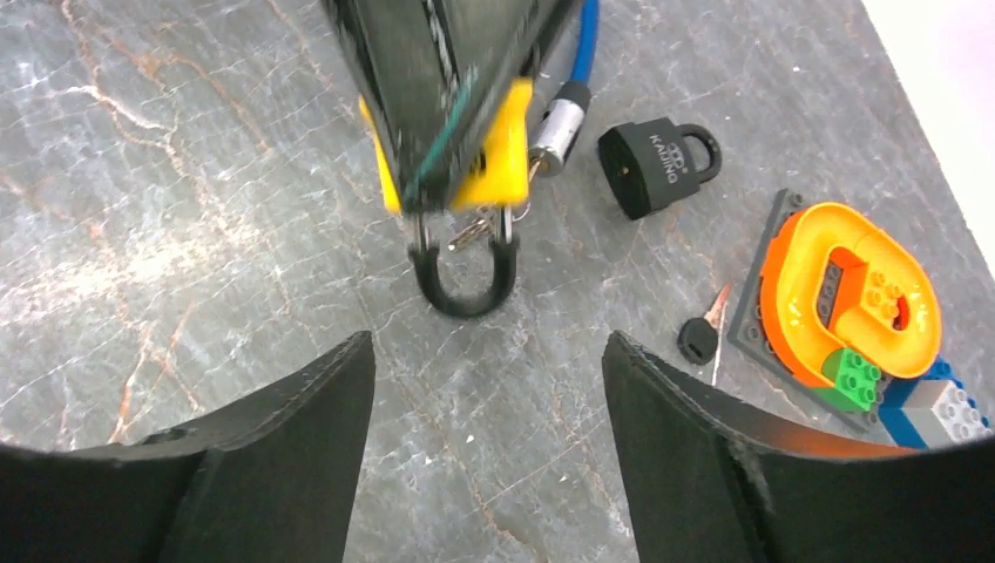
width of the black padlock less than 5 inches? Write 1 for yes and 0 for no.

1

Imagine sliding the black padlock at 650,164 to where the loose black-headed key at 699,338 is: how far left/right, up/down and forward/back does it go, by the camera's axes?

right: 1.4 inches, then down: 4.1 inches, then forward: 0.6 inches

